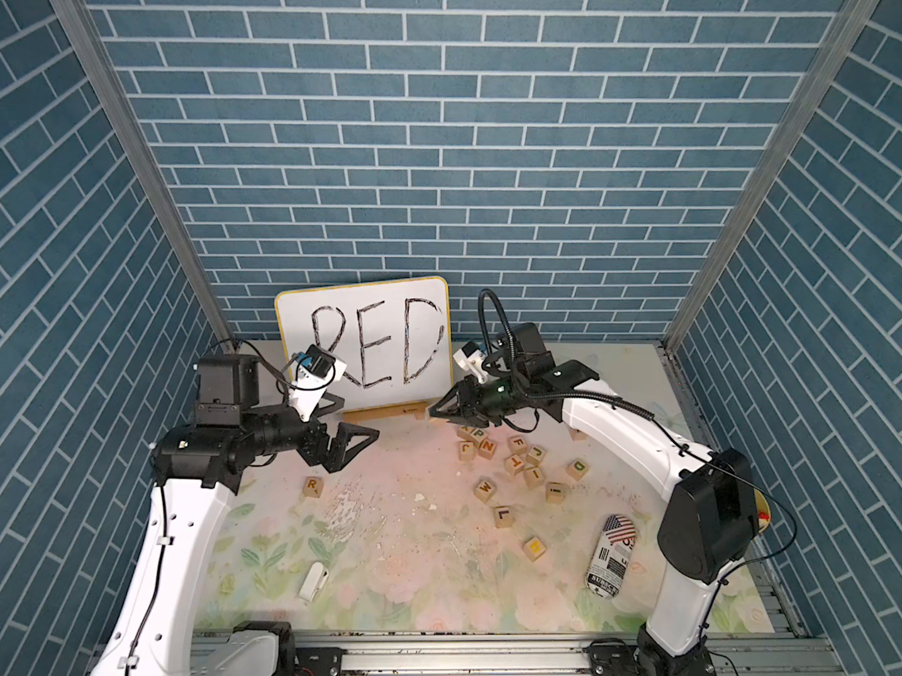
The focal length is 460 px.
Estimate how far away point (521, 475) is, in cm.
98.4
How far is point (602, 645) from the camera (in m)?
0.776
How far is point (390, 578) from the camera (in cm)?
85.7
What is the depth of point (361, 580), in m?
0.857
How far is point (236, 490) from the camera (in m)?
0.500
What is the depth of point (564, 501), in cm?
94.2
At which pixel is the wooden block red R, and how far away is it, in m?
(312, 486), 0.938 m
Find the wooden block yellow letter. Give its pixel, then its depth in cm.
(533, 548), 85.7 cm
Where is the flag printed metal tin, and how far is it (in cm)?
(614, 548), 85.8 cm
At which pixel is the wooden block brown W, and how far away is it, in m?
(485, 487), 0.938 m
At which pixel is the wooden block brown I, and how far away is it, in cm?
(533, 476), 96.0 cm
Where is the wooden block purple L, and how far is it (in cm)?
(504, 516), 89.5 cm
